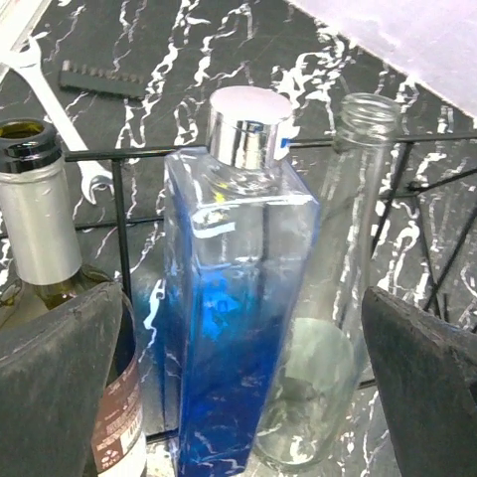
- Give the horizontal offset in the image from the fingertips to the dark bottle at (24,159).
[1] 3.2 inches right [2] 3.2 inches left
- [2] 3.2 inches left
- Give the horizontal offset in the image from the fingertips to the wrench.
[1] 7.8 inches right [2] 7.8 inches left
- [2] 7.8 inches left
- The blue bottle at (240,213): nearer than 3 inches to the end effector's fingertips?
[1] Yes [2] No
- [1] Yes
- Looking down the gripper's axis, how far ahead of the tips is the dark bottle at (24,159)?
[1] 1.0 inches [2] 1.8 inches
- [2] 1.8 inches
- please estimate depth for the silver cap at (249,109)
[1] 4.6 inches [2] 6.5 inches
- [2] 6.5 inches
